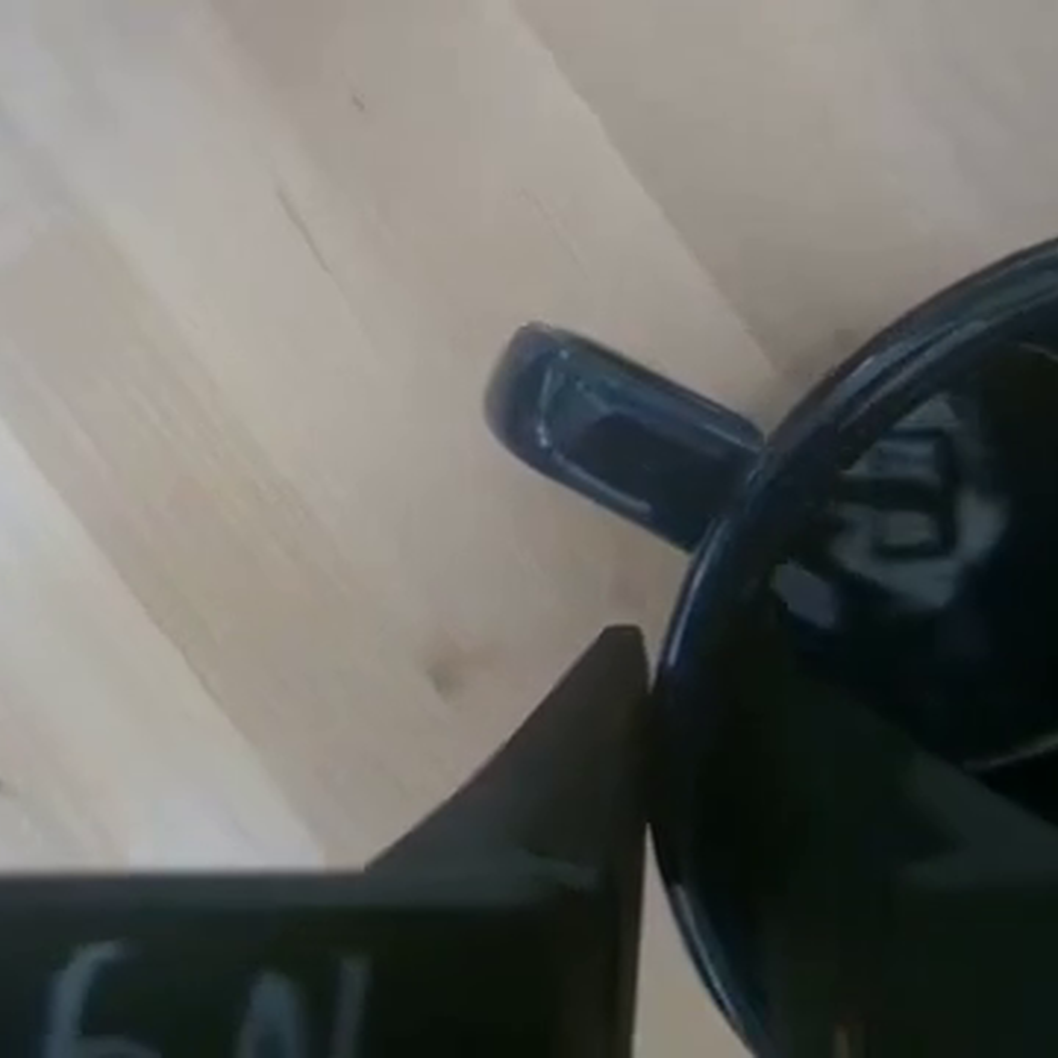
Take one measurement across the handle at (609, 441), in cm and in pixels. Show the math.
Real span ≈ 1.7 cm
Edges: (583, 491), (647, 372)
Apparent span = √((647 − 583)² + (491 − 372)²) = 135 px
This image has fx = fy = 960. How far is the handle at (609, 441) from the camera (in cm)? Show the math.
Depth = focal length × real span ÷ apparent span = 960 × 1.7 ÷ 135 = 12.1 cm
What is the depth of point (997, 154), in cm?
16.4
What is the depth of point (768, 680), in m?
0.092
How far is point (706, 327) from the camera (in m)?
0.178
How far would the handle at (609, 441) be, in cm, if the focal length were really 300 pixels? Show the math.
Depth = focal length × real span ÷ apparent span = 300 × 1.7 ÷ 135 = 3.8 cm
